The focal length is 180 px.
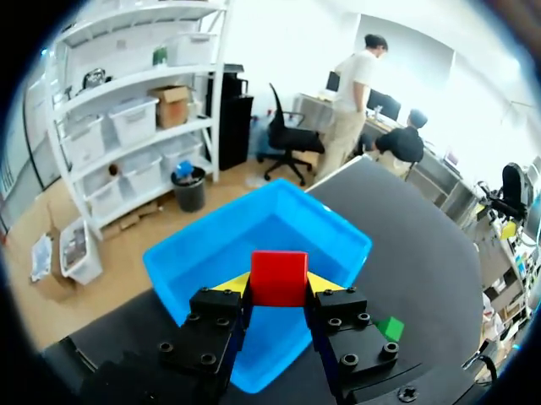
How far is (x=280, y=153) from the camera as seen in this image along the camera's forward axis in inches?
71.98

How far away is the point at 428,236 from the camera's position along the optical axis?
0.362 meters

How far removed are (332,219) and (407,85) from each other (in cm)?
311.6

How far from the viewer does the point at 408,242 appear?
13.06 inches

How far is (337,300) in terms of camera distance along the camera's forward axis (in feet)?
0.234

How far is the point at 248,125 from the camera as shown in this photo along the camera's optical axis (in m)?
1.507

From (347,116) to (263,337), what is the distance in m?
1.511

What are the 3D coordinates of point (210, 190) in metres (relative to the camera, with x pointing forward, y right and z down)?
(1.401, -0.556, -0.135)

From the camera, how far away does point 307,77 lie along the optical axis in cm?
204.6

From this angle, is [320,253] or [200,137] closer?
[320,253]

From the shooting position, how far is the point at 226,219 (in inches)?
8.68

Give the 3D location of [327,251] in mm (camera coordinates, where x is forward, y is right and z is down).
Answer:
(268, 78, 72)

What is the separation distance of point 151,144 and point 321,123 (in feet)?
8.355

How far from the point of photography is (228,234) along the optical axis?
0.787 feet

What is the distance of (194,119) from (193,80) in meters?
0.465

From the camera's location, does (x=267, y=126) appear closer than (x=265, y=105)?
Yes

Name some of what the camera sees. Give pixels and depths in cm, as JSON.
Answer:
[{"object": "red cube", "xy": [278, 277], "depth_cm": 9.9}]

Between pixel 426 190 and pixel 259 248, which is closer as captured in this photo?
pixel 259 248
